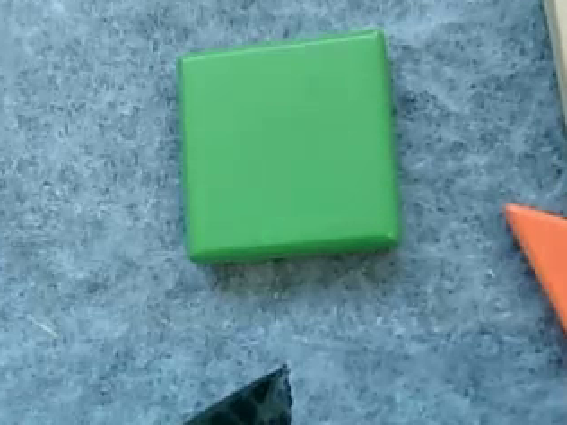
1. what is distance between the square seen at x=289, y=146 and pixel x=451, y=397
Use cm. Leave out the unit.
4.8
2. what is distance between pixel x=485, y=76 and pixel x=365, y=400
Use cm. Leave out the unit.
5.7
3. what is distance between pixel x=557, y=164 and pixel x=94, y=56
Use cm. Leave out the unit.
8.3
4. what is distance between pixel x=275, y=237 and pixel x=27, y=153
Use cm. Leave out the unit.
5.1
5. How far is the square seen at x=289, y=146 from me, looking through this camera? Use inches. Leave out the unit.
5.1
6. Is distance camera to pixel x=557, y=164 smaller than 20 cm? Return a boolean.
true
